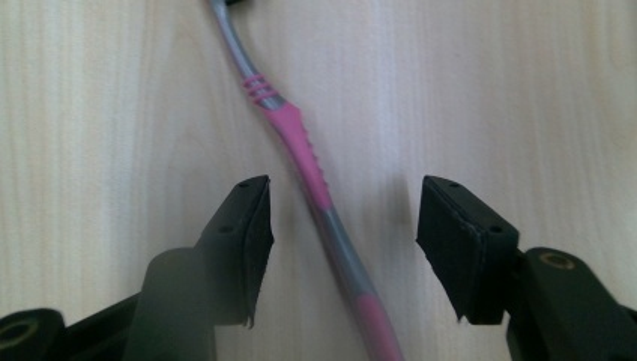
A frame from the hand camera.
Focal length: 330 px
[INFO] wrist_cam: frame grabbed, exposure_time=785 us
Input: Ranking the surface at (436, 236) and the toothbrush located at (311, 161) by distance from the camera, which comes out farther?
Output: The toothbrush located at (311, 161)
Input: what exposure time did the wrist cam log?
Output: 785 us
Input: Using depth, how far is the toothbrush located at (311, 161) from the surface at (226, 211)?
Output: Roughly 4.4 centimeters
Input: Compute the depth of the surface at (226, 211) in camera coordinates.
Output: Roughly 7.6 centimeters
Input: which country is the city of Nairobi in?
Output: Kenya
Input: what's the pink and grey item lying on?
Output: It is lying on a pale wood-grain surface.
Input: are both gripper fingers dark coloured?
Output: Yes, both are dark.
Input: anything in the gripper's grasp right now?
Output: Nothing, the jaws are open.
